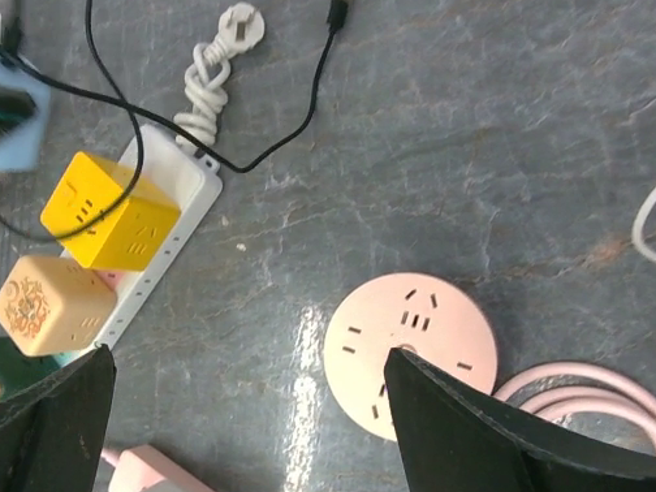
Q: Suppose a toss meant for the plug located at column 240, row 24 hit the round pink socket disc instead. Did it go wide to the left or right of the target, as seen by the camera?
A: right
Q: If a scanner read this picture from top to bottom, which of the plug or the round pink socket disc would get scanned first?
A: the plug
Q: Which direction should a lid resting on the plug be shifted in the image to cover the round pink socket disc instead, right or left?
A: right
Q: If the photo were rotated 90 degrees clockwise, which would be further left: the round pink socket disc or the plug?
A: the round pink socket disc
